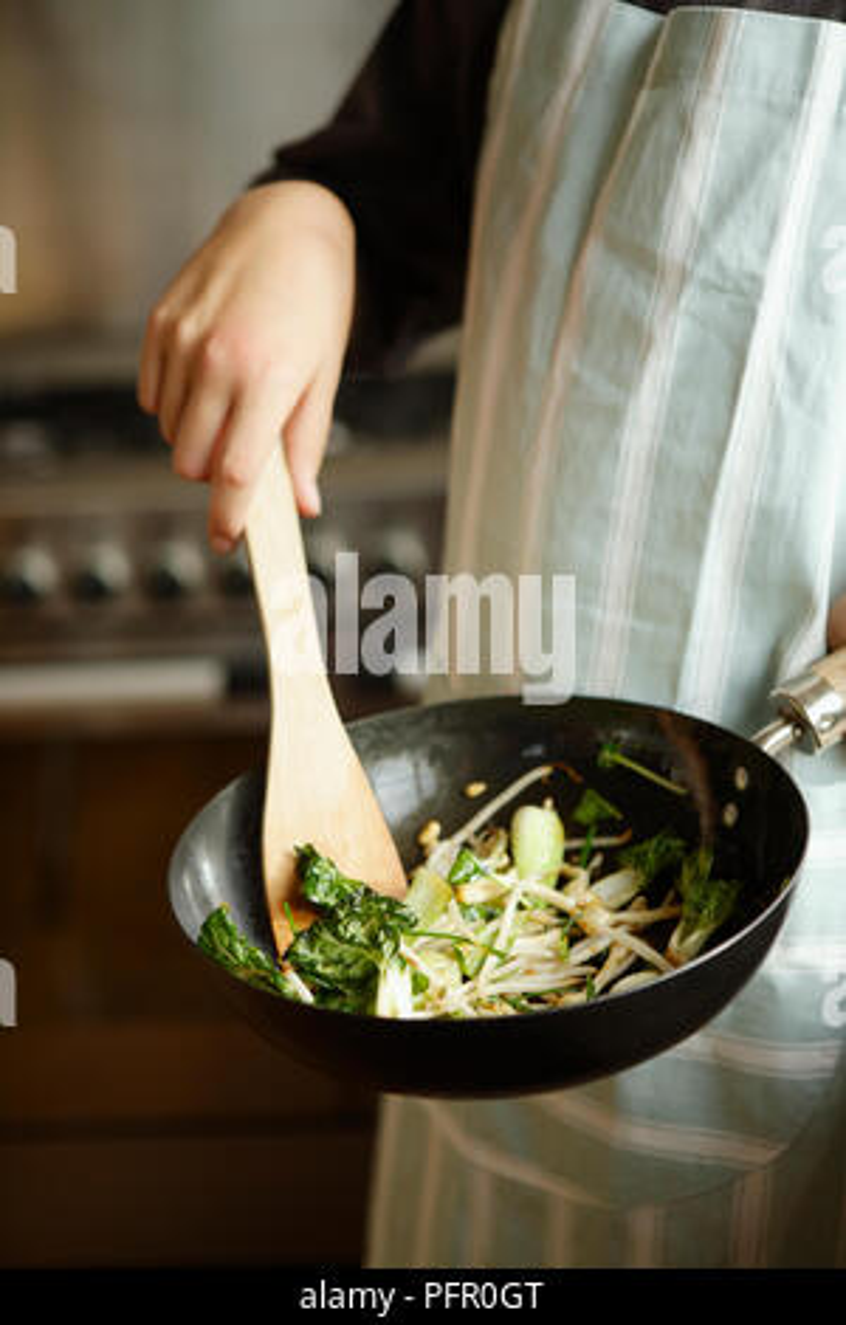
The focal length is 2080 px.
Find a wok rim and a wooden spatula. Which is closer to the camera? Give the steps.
Wok rim: pixel (520, 1016), depth ≈ 82.6 cm
Wooden spatula: pixel (308, 725), depth ≈ 100.4 cm
Compare the depths: 82.6 < 100.4
Closer to the camera: wok rim
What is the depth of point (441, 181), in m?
1.230
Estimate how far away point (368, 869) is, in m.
1.008
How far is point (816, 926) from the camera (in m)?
1.041
